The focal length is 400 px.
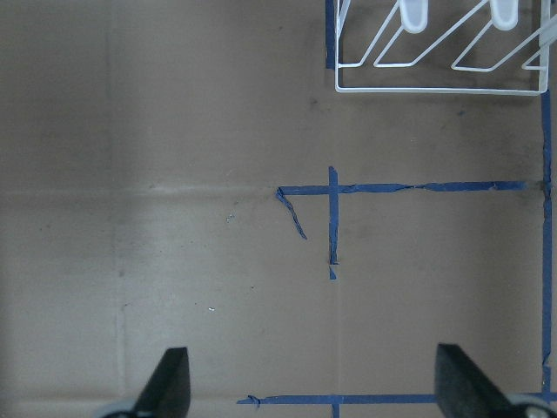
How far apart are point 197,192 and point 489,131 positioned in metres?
0.33

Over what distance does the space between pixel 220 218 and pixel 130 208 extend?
103 mm

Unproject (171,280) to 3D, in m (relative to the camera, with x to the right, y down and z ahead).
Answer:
(-0.125, 0.082, 0.463)

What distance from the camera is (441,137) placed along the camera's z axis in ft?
1.48

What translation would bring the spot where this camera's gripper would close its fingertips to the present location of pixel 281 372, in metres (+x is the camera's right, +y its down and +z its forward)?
(-0.010, 0.129, 0.302)

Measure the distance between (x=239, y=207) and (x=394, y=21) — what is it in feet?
0.88

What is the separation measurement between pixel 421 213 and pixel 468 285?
9.6cm

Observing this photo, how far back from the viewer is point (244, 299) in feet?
1.51

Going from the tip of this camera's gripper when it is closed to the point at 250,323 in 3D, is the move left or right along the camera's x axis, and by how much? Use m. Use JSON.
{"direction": "left", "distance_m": 0.046}

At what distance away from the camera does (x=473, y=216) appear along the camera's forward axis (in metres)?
0.45

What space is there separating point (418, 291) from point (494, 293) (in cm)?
8.6

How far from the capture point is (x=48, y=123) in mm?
461

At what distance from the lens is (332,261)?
458 millimetres

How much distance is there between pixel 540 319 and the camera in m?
0.45

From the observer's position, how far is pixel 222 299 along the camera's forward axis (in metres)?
0.46

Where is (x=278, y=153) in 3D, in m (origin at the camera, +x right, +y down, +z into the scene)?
(-0.002, -0.062, 0.456)

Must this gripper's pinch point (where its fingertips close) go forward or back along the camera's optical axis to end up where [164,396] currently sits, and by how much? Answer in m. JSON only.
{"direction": "back", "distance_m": 0.045}

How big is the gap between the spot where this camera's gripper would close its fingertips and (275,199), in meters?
0.31

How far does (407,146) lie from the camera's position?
45.2 centimetres

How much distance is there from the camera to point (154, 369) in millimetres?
467

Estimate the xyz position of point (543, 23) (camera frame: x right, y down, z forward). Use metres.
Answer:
(0.291, -0.205, 0.444)

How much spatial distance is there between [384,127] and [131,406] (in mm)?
431
